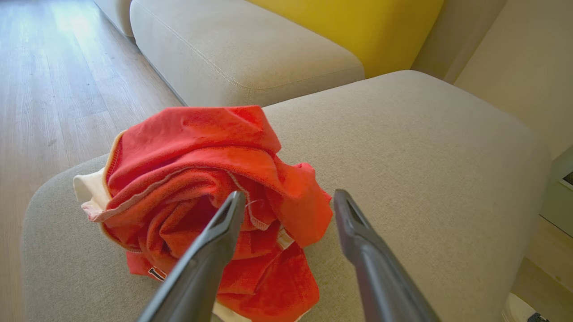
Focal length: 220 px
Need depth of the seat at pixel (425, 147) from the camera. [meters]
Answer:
0.421m
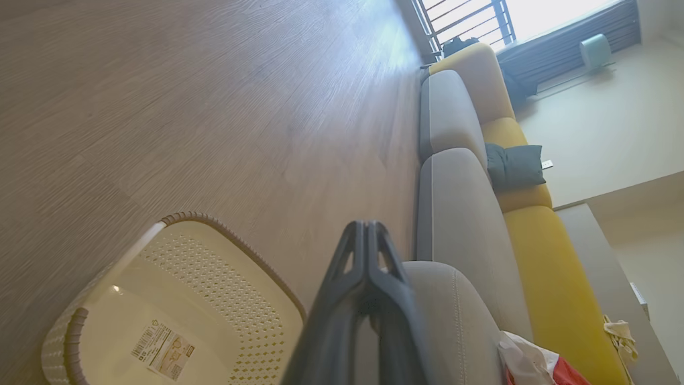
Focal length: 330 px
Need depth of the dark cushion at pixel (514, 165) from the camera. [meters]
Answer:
1.955m
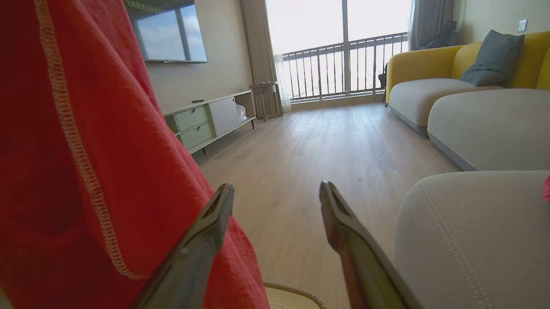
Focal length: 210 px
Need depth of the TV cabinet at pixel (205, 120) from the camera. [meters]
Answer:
1.810m
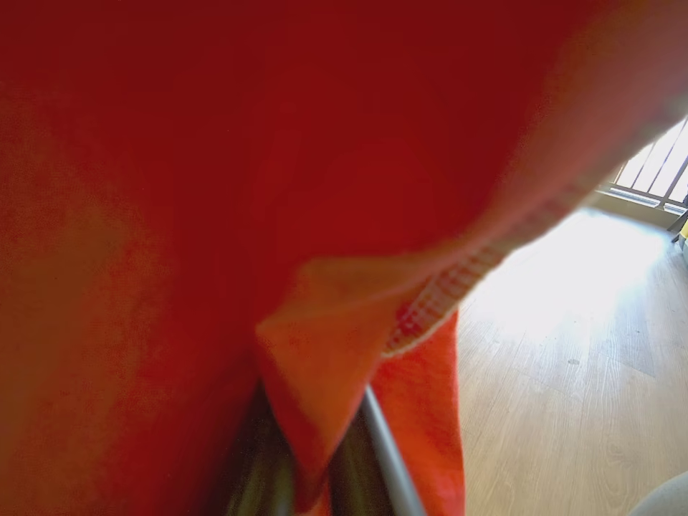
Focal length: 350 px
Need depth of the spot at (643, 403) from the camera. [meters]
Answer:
0.939m
